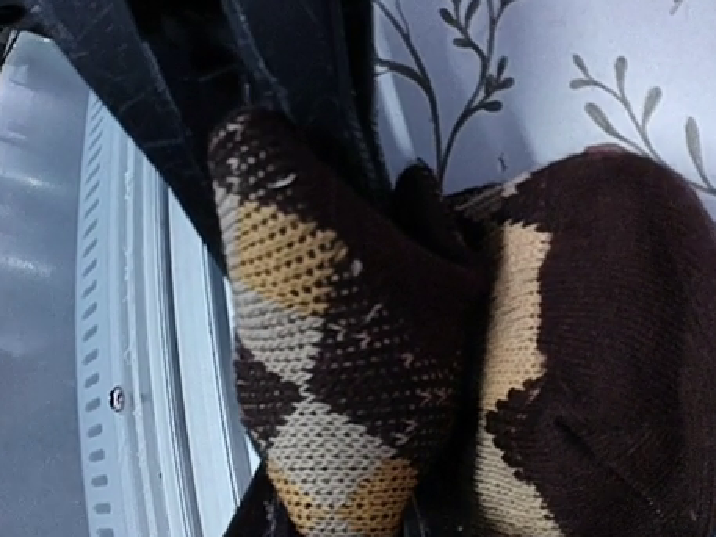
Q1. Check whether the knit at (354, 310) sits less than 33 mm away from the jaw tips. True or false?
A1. false

